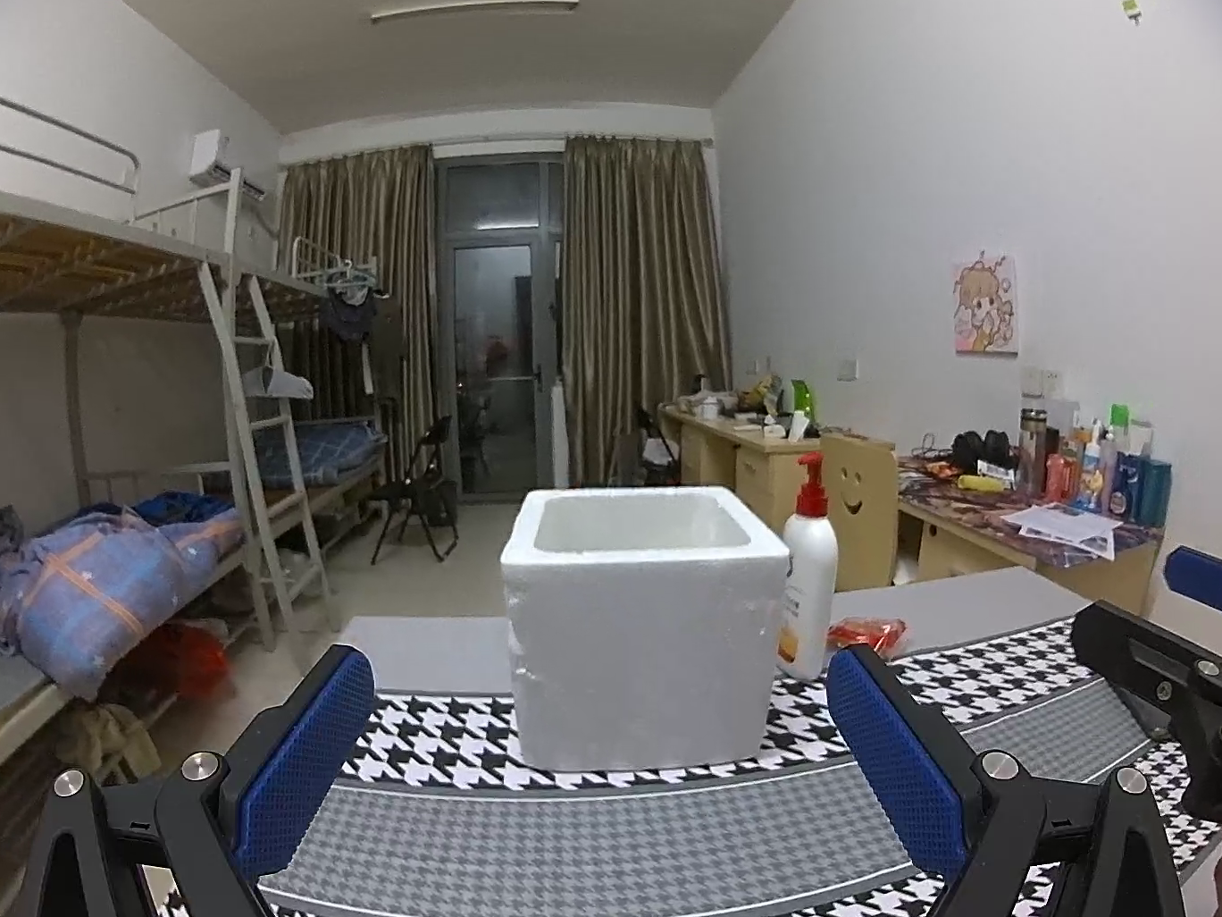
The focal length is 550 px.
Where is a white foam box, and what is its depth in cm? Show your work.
Pixel: (646, 601)
Edge pixels: (511, 632), (777, 624)
Size in the image = √((777 - 511)² + (632 - 624)²) = 266 px
Actual size ≈ 16.3 cm
Depth = focal length × actual size / size in the image = 550 × 16.3 / 266 = 33.7 cm
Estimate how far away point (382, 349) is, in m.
3.303
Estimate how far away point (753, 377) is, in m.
3.449
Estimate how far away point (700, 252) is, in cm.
371.5
